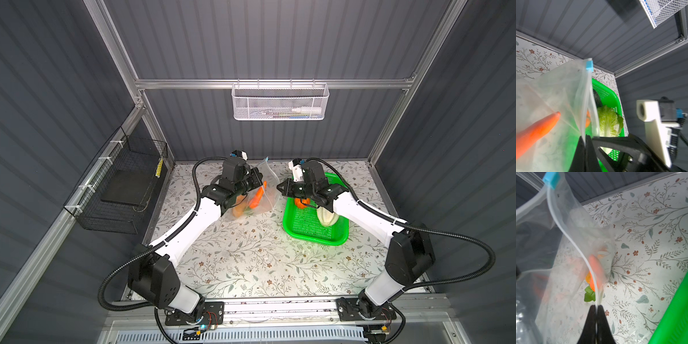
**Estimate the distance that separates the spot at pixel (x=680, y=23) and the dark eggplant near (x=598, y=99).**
About 51.6 centimetres

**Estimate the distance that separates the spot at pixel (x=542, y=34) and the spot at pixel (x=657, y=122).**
About 48.5 centimetres

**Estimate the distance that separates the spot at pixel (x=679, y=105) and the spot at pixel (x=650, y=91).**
About 15.5 centimetres

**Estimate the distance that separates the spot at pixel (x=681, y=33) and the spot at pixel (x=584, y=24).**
About 53.3 centimetres

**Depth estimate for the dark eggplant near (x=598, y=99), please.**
About 47.0 centimetres

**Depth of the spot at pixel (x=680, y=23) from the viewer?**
About 53.2 centimetres

